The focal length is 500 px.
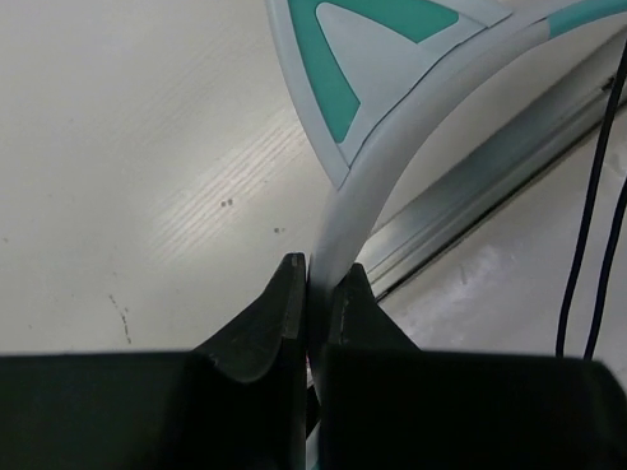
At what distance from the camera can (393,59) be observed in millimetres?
105

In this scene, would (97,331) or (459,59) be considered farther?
(97,331)

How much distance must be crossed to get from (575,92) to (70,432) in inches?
14.14

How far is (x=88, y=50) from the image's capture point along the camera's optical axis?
35.1cm

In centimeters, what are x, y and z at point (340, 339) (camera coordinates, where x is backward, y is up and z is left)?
(-8.5, -1.8, -0.5)

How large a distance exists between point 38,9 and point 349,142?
33.7 cm

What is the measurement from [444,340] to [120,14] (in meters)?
0.32

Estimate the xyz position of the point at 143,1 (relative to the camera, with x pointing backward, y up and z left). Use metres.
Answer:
(-0.340, 0.159, 0.116)

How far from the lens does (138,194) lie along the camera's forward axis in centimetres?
36.8

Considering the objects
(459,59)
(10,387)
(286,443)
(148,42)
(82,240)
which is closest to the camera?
(10,387)

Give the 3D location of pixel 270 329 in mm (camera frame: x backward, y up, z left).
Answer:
(-91, -17, 7)

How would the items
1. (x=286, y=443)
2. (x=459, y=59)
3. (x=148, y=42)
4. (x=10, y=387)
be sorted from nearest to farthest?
(x=10, y=387)
(x=286, y=443)
(x=459, y=59)
(x=148, y=42)

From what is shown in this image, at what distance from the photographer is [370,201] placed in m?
0.12

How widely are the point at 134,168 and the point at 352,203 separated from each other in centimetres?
28.6

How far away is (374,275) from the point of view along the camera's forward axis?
36.1 centimetres

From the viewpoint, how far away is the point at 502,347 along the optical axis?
352mm

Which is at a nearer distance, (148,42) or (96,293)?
(148,42)

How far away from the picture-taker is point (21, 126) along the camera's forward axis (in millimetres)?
368

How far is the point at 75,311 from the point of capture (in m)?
0.39

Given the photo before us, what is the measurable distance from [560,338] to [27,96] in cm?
41.5

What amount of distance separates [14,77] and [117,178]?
0.10 meters

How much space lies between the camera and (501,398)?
0.03 m

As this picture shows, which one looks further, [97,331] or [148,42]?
[97,331]
